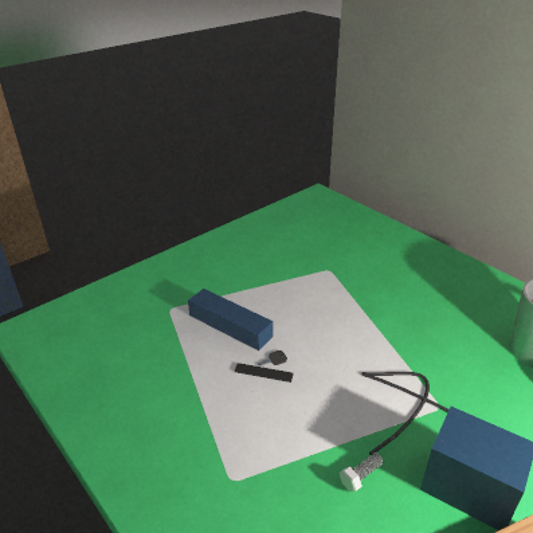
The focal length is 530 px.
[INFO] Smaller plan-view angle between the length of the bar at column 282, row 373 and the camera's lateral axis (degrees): 14
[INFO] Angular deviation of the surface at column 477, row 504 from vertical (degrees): 0
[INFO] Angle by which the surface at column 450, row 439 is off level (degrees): 0
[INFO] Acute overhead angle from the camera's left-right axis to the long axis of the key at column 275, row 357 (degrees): 25
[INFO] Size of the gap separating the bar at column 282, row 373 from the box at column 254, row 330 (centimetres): 3
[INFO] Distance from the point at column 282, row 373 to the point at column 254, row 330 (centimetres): 8
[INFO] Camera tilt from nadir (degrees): 54
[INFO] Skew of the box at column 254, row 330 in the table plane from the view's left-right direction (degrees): 36
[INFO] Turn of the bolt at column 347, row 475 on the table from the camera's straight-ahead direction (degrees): 54
